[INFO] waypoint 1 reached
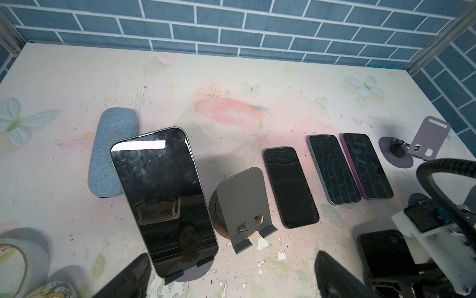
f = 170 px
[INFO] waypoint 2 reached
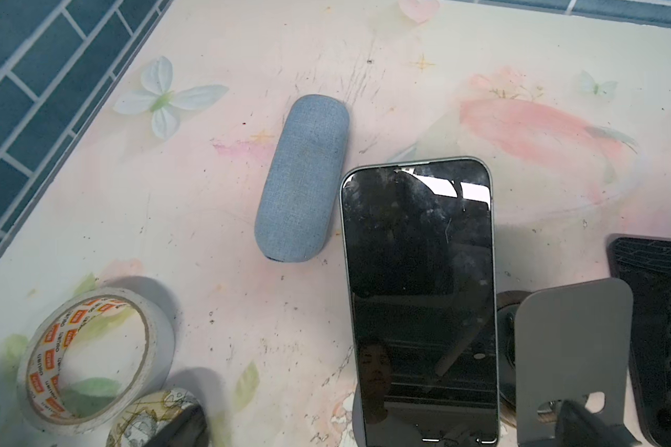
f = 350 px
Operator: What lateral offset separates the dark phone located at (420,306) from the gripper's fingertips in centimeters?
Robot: Right by 2.1 cm.
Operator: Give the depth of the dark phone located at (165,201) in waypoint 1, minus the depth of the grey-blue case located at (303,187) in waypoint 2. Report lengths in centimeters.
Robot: -13.0 cm.
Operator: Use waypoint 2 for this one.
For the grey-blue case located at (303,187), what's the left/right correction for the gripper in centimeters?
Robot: Left by 6.1 cm.
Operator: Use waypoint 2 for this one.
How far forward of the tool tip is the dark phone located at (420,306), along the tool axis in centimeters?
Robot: Approximately 7.2 cm.
